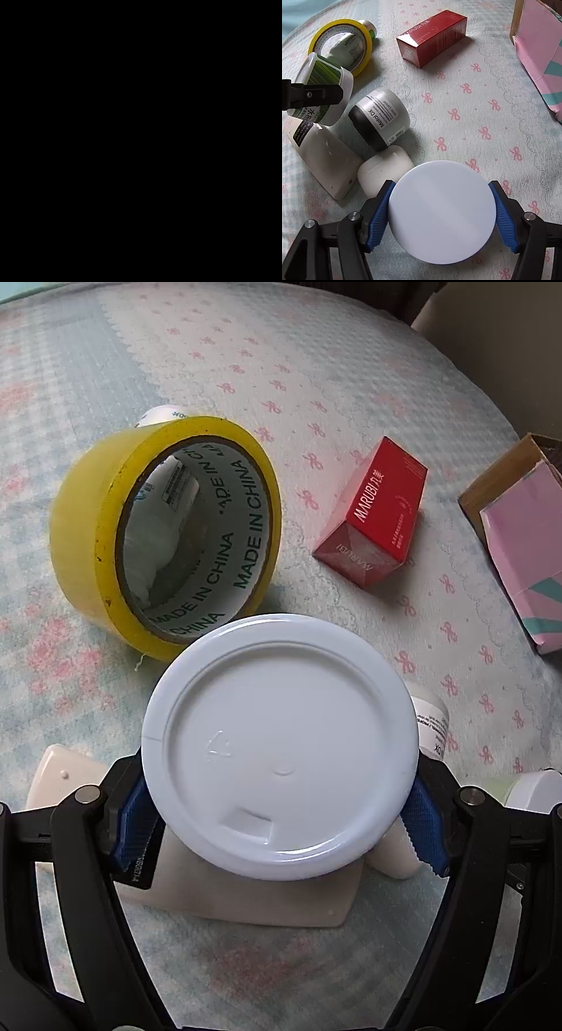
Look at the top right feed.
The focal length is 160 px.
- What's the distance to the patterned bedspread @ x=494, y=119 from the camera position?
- 16.7cm
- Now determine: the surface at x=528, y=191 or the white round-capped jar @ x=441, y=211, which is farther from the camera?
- the surface at x=528, y=191
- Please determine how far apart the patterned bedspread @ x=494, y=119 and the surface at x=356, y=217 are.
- 16.0cm
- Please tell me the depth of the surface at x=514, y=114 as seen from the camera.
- 16.4cm
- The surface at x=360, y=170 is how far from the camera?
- 16.0cm
